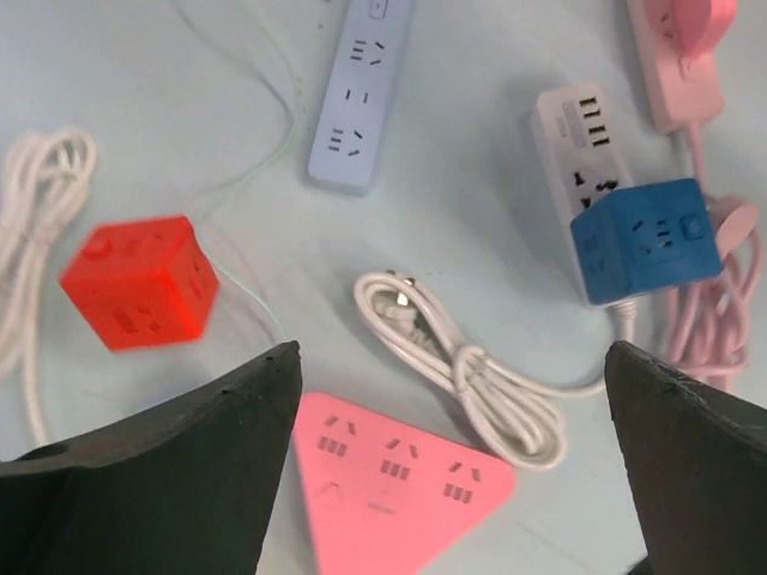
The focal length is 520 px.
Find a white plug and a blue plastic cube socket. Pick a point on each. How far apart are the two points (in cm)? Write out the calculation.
White plug: at (575, 128), depth: about 36.4 cm
Blue plastic cube socket: at (642, 234), depth: about 28.8 cm
Difference across the image: about 8.5 cm
Depth difference = 36.4 - 28.8 = 7.6 cm
Distance = sqrt(difference across the image^2 + depth difference^2) = sqrt(8.5^2 + 7.6^2) = 11.4 cm
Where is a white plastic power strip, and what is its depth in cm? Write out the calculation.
Location: (374, 32)
Edges: (328, 83), (391, 98)
Apparent span = sqrt((391 - 328)^2 + (98 - 83)^2) = 65 px
Actual span: about 4.6 cm
Depth = focal length * actual span / apparent span = 520 * 4.6 / 65 = 36.8 cm
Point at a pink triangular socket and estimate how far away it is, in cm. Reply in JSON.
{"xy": [403, 490], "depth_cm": 31.9}
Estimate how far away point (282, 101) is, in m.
0.392
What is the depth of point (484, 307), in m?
0.374
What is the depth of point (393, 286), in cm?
33.7
